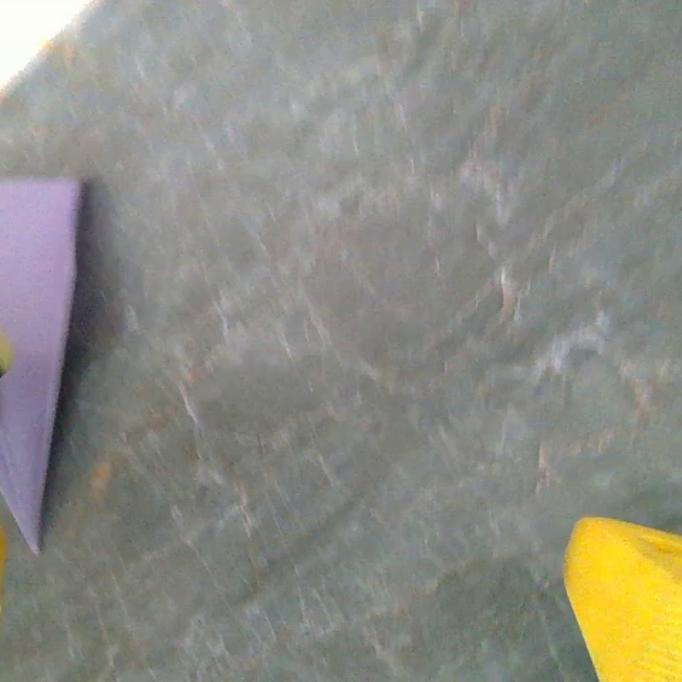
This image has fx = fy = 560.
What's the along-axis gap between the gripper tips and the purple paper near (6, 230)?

30 centimetres

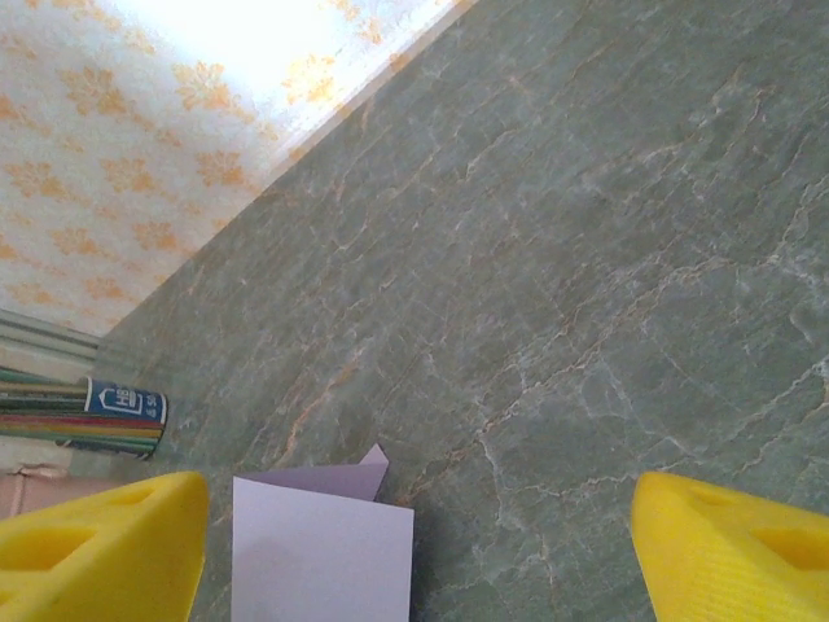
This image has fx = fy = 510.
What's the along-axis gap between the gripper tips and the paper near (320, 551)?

10 centimetres

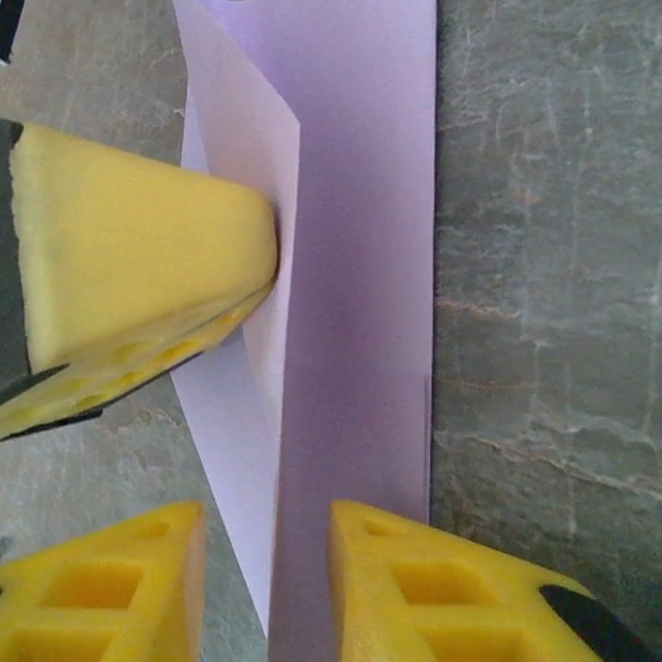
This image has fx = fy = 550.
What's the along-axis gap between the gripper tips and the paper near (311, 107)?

6 centimetres

